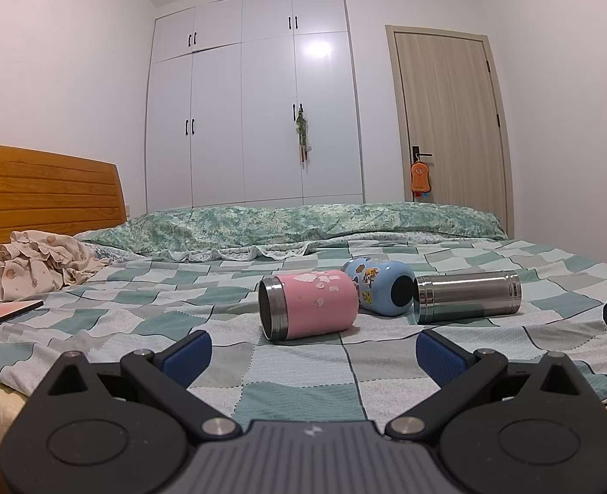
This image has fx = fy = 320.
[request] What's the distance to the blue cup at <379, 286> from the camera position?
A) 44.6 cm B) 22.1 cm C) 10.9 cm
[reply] A)
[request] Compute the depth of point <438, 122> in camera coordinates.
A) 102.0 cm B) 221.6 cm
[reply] B)
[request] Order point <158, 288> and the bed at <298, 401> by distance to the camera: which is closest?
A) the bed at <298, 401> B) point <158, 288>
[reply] A)
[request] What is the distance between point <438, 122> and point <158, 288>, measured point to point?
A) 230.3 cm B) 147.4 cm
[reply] A)
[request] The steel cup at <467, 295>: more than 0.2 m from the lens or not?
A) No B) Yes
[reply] B)
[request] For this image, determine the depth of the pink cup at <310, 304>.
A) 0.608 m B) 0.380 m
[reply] B)
